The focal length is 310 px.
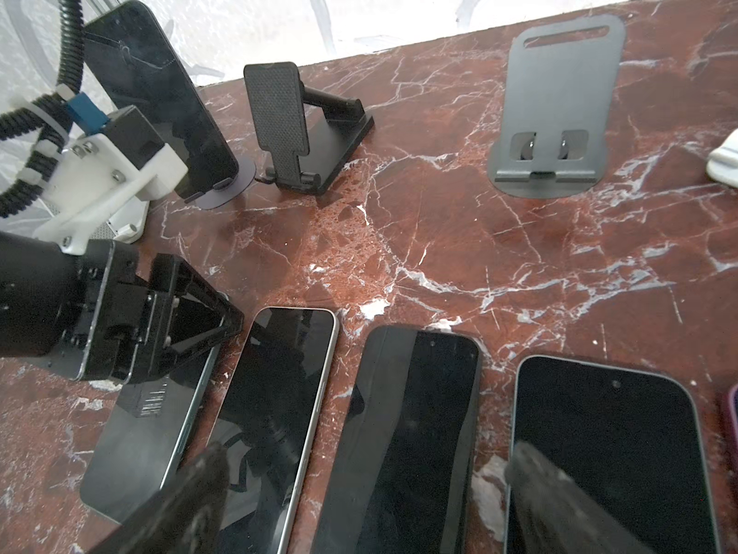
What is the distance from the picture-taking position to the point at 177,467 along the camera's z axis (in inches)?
8.12

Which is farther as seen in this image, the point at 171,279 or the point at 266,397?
the point at 266,397

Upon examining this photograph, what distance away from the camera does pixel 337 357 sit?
0.214 meters

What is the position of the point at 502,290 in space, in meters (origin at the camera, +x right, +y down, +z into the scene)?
(0.086, 0.009, 0.204)

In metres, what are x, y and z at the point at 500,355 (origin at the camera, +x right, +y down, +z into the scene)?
(0.077, 0.043, 0.183)

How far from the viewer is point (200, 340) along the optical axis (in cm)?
20.1

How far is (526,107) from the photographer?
0.200 metres

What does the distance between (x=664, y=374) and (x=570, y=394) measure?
0.048 m

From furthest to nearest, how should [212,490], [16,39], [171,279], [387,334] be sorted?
1. [16,39]
2. [387,334]
3. [171,279]
4. [212,490]

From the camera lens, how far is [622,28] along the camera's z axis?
16.9cm

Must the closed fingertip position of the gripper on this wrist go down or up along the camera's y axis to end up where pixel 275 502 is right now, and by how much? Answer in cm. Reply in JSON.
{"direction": "down", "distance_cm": 6.6}

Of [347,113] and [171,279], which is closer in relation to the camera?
[171,279]

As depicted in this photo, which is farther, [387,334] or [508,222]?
[508,222]

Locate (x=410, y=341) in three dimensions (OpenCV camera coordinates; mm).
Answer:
(26, 38, 196)

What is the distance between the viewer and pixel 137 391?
0.783 feet

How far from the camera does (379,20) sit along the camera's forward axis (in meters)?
0.449

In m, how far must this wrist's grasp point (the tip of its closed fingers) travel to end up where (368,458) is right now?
0.087

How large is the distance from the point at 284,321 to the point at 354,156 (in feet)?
0.602

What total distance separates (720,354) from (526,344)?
85 millimetres

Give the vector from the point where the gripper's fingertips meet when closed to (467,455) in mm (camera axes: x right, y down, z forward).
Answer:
(52, 33, 63)

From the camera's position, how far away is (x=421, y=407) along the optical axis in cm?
17.5

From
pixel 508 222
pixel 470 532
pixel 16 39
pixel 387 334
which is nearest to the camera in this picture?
pixel 470 532

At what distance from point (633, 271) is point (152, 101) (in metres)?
0.399

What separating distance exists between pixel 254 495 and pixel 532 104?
276 millimetres

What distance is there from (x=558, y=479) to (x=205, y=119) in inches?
14.02

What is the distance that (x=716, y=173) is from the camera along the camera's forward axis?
195 mm

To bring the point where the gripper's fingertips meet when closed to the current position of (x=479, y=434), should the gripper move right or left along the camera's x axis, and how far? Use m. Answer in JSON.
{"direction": "right", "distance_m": 0.061}
